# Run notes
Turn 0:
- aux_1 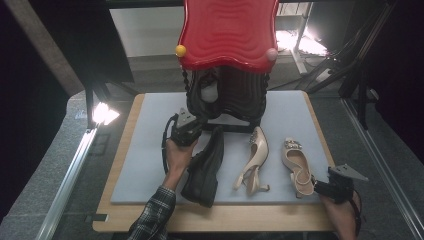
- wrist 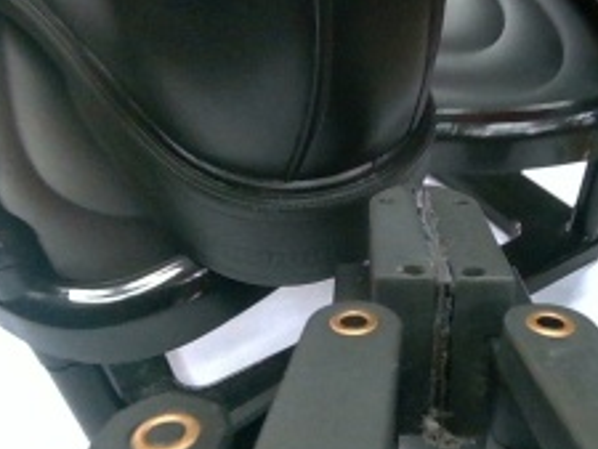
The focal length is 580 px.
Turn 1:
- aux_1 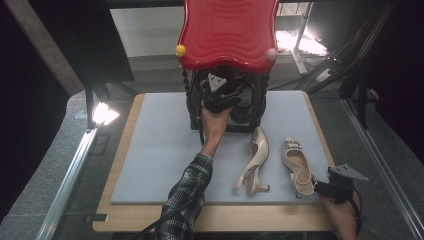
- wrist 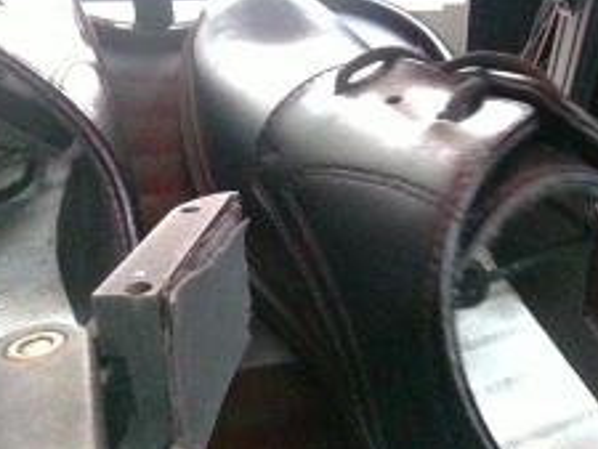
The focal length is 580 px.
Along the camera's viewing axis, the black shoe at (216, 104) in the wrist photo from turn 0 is 138mm out.
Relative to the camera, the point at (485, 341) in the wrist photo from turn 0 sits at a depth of 84mm.
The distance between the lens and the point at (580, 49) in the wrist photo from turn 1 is 1112mm.
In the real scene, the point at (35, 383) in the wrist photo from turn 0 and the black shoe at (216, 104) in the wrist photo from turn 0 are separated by 195mm, point to point.
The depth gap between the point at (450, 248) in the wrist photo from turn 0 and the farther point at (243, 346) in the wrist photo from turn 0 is 184mm.
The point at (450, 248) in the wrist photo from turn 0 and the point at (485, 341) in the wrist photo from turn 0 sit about 17mm from each other.
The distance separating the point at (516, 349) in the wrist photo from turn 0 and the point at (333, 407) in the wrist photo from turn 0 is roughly 26mm.
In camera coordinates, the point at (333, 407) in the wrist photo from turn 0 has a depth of 62mm.
